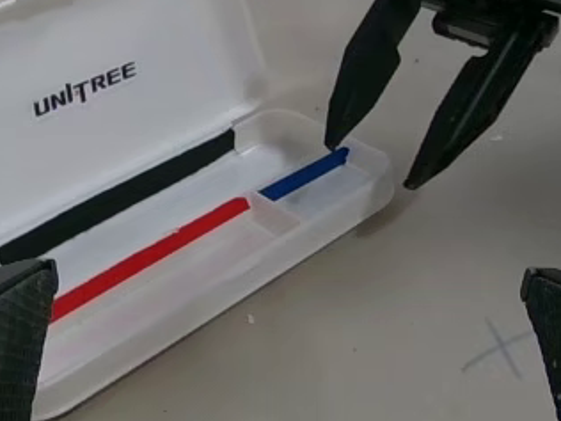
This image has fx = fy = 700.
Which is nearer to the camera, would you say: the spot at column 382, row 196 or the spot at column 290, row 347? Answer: the spot at column 290, row 347
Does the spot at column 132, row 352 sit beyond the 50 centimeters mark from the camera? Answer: no
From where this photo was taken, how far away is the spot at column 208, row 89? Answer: ~33.5 centimeters
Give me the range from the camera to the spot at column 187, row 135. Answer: ~33.2 centimeters
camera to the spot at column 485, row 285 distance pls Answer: ~26.8 centimeters
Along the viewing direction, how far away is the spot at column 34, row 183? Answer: ~29.0 centimeters
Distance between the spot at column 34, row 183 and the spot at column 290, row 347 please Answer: ~12.9 centimeters
